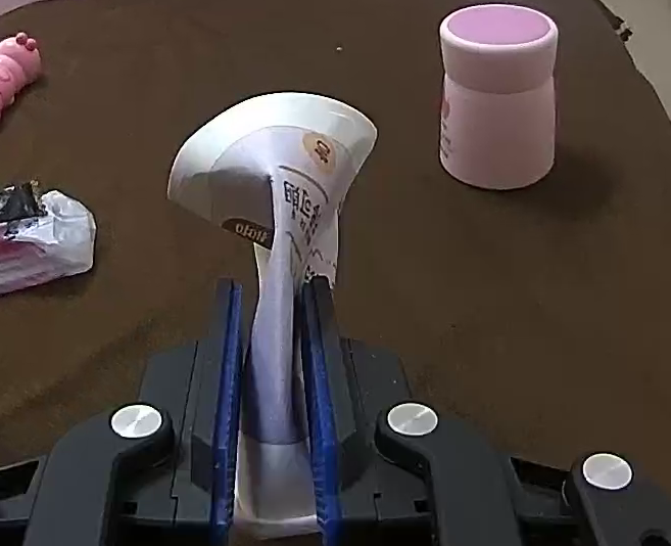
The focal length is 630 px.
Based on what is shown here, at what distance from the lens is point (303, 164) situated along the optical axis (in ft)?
0.396

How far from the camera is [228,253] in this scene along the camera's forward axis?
0.250 metres

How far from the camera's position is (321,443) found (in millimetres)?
85

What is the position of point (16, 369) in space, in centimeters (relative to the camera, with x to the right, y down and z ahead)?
(-11.5, 4.0, 21.2)

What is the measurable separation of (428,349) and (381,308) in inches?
0.98

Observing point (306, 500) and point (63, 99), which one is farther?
point (63, 99)

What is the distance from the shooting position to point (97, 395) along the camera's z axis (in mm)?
202

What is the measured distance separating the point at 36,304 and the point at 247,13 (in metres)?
0.301

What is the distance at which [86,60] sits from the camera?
41.9cm

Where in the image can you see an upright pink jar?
(497, 99)

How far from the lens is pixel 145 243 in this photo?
0.851 ft

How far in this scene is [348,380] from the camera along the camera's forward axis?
0.095 meters

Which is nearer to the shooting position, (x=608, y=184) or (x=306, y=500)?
(x=306, y=500)

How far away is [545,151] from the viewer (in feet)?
0.835

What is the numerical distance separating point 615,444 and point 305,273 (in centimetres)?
11.2

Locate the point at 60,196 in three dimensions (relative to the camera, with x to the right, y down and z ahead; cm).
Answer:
(-12.4, -3.1, 26.6)

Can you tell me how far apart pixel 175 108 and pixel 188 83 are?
3.3 cm

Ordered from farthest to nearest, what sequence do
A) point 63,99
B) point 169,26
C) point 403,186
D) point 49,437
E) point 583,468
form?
point 169,26 → point 63,99 → point 403,186 → point 49,437 → point 583,468
